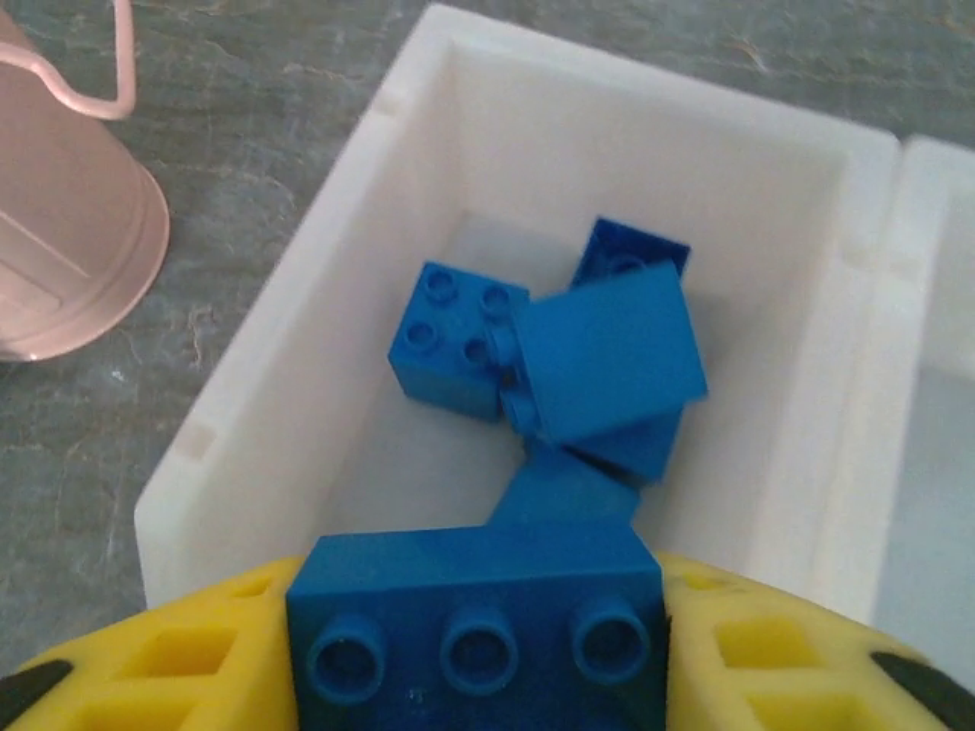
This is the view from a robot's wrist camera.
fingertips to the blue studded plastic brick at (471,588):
1 inch.
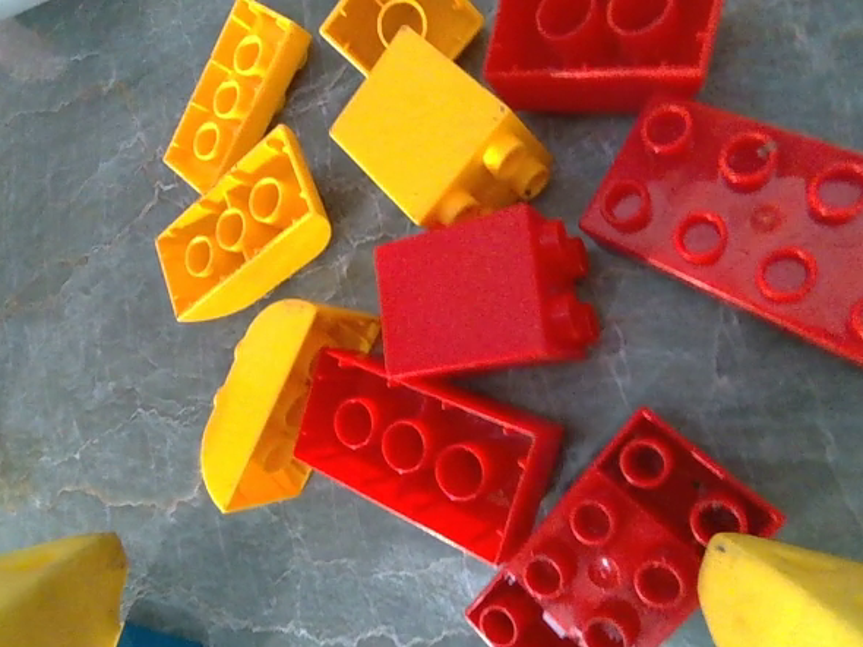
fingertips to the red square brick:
2 inches.
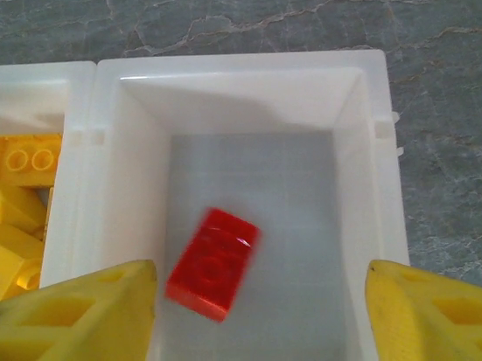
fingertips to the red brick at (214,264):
3 inches.
